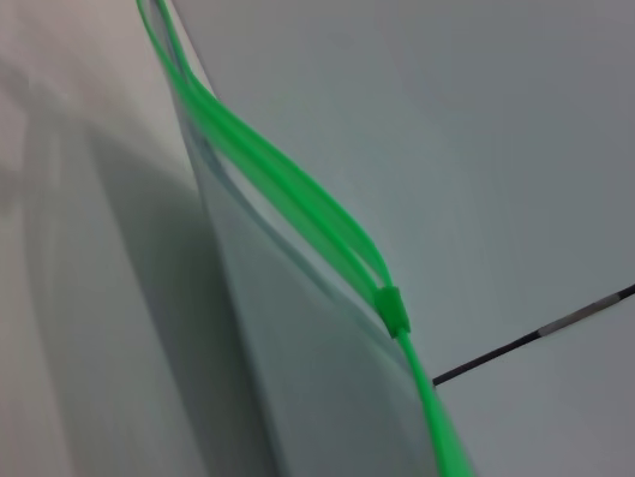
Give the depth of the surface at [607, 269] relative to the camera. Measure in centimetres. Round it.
Approximately 39 centimetres.
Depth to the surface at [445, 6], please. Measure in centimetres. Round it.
I'd say 43 centimetres.
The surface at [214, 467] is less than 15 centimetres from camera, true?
No
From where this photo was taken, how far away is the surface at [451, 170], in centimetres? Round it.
43 centimetres, roughly.
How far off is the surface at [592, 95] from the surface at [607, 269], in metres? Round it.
Around 0.09 metres.
